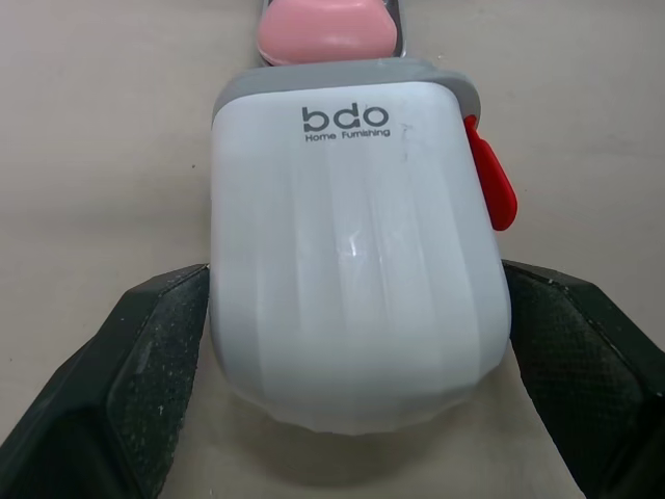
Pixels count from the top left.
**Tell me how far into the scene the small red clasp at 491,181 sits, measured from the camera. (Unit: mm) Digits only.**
104

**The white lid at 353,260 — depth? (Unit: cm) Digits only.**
7.9

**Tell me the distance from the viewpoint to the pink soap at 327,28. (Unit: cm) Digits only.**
13.1

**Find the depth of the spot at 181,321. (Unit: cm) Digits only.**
8.4

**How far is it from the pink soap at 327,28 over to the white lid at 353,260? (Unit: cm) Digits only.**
9.1

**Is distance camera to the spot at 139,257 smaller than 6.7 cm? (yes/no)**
No.

